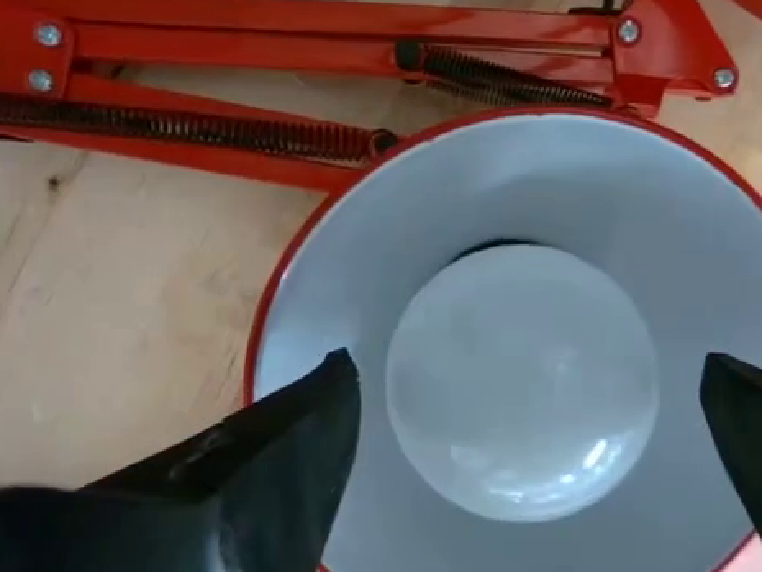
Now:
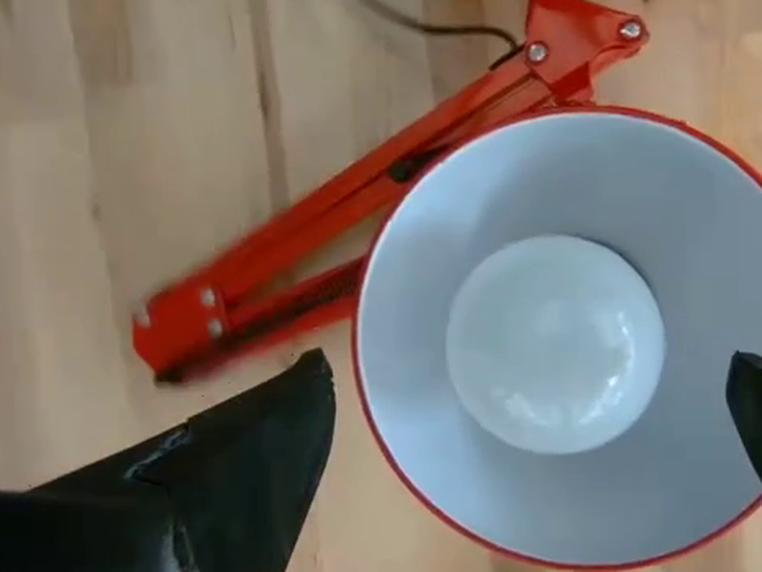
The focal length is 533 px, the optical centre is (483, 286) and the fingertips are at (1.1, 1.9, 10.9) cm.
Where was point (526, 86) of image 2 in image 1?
[595, 57]
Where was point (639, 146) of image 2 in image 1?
[700, 200]
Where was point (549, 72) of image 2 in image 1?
[626, 61]
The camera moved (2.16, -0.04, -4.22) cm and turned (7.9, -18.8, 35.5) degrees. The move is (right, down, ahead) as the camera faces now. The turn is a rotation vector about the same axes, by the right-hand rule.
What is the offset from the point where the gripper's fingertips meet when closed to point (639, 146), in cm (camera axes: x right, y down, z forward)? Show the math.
Match in image 1: (700, 200)
Lens distortion: small
Without the rotation = (700, 200) rotated by (-7.9, 18.8, -35.5) degrees = (829, 77)
Shift in x = 829 − 639 = 190 px
Pixels from centre = 829 − 483 = 346 px
Depth = (focal length × move right − pixels from centre × move ahead) ÷ shift = (533 × 2.16 − 346 × (-4.22)) ÷ 190 = (1151.28 − (-1460.12)) ÷ 190 = 2611.4 ÷ 190 = 13.7 cm
Right of the camera = (x − centre x) × depth ÷ focal length = (639 − 483) × 13.7 ÷ 533 = 4.0 cm
Down from the camera = (y − centre y) × depth ÷ focal length = (146 − 286) × 13.7 ÷ 533 = -3.6 cm
Offset = (right, down, depth) − fingertips = (4.0, -3.6, 13.7) − (1.1, 1.9, 10.9) = (2.9, -5.5, 2.8) cm
Would the fingertips close on that exact spot? no
